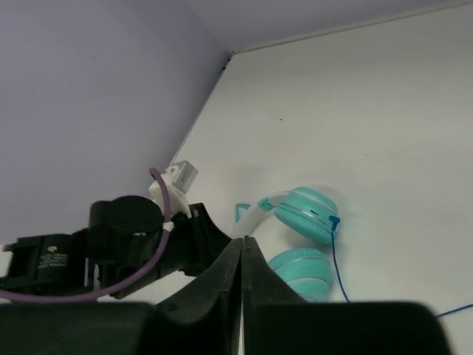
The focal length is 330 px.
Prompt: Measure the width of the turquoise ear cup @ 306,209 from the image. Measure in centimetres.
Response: It's about 6.7 cm across.

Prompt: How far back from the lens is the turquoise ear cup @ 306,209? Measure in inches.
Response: I'd estimate 16.0 in.

